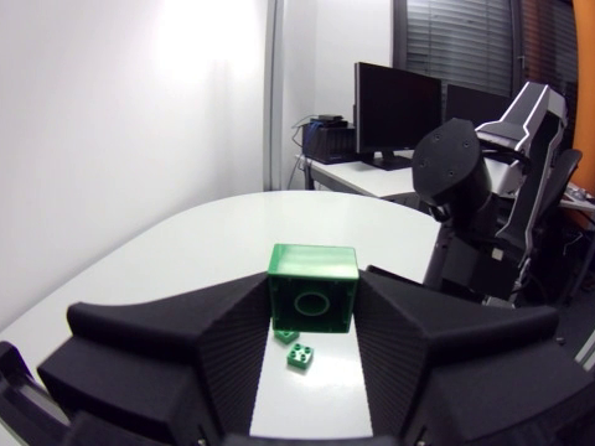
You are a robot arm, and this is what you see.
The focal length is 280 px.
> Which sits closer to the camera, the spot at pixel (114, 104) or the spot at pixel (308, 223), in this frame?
the spot at pixel (114, 104)
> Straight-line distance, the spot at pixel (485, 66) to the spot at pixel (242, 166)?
2192 mm
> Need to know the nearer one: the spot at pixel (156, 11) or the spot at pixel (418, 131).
the spot at pixel (156, 11)
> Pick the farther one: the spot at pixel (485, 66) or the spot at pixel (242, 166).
the spot at pixel (485, 66)
